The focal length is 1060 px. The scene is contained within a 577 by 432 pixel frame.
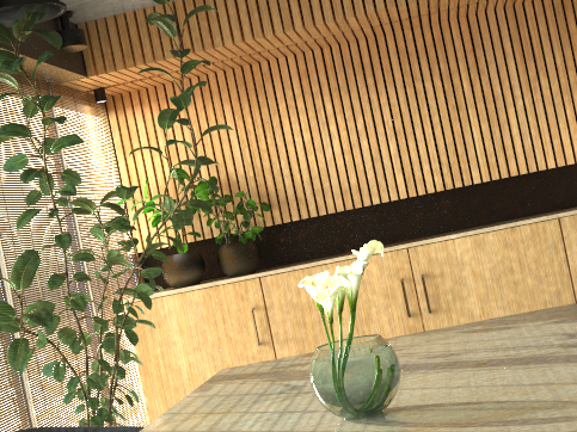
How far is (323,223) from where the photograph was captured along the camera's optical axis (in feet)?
31.0

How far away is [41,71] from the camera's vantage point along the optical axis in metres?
7.76

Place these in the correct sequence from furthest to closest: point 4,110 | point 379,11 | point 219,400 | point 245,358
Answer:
point 245,358 → point 379,11 → point 4,110 → point 219,400

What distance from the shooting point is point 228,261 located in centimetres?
889

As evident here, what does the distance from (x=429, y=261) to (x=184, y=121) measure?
2670 millimetres

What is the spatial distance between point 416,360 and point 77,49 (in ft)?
15.1

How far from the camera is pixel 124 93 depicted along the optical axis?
31.1ft

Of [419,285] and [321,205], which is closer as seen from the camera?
[419,285]

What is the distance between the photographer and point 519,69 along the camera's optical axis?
898 centimetres

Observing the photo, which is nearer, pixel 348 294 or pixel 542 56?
pixel 348 294

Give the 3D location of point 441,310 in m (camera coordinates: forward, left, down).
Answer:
(8.50, -1.23, 0.76)

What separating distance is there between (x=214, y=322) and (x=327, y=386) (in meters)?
5.54

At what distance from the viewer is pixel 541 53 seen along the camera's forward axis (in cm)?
895

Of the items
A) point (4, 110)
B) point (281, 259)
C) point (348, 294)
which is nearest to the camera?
point (348, 294)

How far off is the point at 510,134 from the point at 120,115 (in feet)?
11.3

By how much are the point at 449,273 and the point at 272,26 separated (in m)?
2.41

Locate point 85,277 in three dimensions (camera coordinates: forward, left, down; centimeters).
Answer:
(680, 130, 39)

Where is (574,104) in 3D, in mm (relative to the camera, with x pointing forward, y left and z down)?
(9107, -2466, -965)

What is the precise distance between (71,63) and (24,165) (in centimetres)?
148

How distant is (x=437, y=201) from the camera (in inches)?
366

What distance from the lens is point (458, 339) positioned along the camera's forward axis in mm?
4747

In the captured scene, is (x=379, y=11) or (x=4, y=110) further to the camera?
(x=379, y=11)

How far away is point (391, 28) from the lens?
8.95 metres
